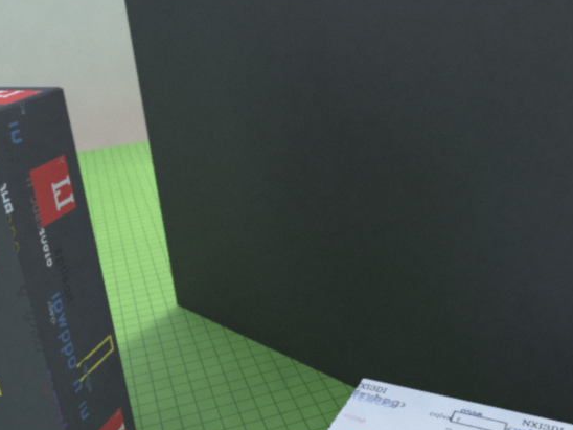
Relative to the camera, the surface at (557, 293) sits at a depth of twenty-seven centimetres.
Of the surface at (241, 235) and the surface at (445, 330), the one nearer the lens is the surface at (445, 330).
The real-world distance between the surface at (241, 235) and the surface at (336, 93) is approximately twelve centimetres.
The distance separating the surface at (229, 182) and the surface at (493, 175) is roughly sixteen centimetres.
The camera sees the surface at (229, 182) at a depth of thirty-nine centimetres.
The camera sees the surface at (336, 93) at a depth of thirty-one centimetres.
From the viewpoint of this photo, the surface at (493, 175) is twenty-seven centimetres away.
